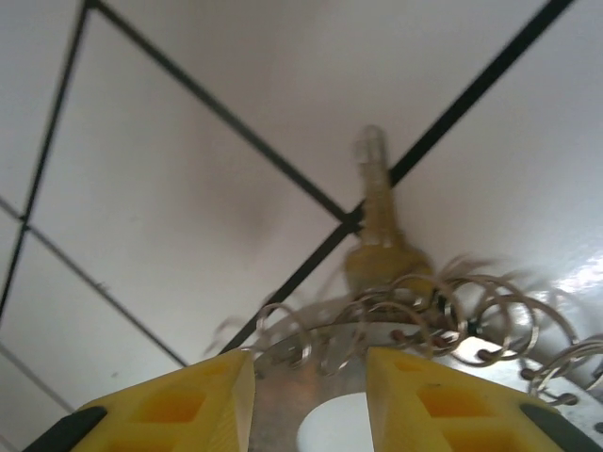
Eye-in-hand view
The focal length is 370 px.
How far is the surface at [527, 356] located from the surface at [252, 307] in centimetres? Round it. Use a full sentence. The straight-line distance between the surface at [527, 356] and the surface at [252, 307] is 8 centimetres.
How far is the surface at [552, 385] located from the surface at [529, 250] in centimetres? Round it. Use a full sentence. The straight-line distance between the surface at [552, 385] and the surface at [529, 250] is 4 centimetres.
How far is the surface at [487, 133] located from the surface at [534, 140] in centimetres? Round it. Use a full sentence. The straight-line distance between the surface at [487, 133] and the surface at [534, 140] is 1 centimetre.
Looking at this photo, what's the depth of the surface at [529, 250] in centimetres? Round it. Use a full sentence. Along the camera's viewing axis, the surface at [529, 250] is 9 centimetres out.
I'd like the distance from the camera to the surface at [567, 17]. Give it in centimetres. Round it. Use a full sentence. In this image, the depth of the surface at [567, 17] is roughly 7 centimetres.
Compute the depth of the surface at [552, 385] in camera coordinates. Give it in centimetres. Round it. Use a full sentence. The surface at [552, 385] appears at a camera distance of 10 centimetres.
